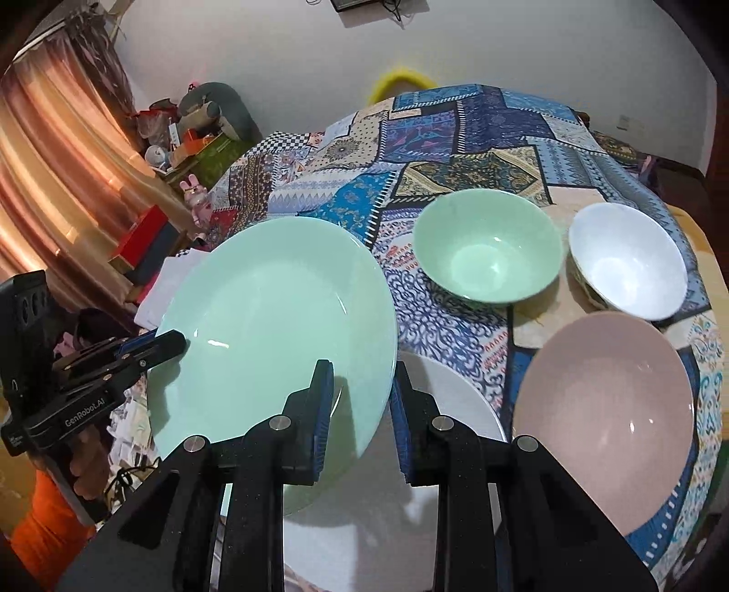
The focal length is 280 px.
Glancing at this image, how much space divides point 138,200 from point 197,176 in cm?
44.7

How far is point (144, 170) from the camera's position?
1.218 metres

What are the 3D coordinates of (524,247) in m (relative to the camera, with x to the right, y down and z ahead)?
(0.169, -0.056, 0.245)

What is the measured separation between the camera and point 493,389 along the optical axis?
0.192m

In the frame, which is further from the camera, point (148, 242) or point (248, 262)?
point (148, 242)

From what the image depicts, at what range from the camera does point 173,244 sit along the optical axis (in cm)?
95.8

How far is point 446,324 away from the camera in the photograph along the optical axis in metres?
0.233

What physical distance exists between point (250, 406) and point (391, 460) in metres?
0.111

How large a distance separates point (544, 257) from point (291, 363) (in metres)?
0.228

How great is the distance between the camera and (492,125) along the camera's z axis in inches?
17.29

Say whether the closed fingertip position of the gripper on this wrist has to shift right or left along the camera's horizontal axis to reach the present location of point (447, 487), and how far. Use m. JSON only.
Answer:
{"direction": "right", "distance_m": 0.020}

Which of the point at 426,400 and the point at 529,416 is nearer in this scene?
the point at 426,400

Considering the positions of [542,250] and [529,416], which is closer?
[529,416]

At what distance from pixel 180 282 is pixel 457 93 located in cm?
94.5

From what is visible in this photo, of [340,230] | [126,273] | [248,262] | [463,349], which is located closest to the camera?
[340,230]

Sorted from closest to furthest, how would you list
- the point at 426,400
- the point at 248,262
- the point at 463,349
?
the point at 426,400 → the point at 248,262 → the point at 463,349

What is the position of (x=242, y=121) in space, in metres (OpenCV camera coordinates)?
(-0.660, -1.041, 1.282)

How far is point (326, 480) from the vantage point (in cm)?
10.0

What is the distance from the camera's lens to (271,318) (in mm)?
167

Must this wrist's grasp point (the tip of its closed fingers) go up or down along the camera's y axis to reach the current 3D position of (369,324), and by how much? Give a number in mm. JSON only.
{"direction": "up", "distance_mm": 27}

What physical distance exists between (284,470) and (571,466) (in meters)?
0.202

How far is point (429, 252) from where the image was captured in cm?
26.4

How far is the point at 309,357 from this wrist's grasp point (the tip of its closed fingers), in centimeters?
3.1

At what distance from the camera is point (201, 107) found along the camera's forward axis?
1.171 meters

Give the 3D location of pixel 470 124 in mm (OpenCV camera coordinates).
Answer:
(249, -391, 490)

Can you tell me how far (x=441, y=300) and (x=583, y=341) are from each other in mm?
140

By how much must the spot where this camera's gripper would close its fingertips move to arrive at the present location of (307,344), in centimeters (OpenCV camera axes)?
(-2.8, -1.4, 1.9)
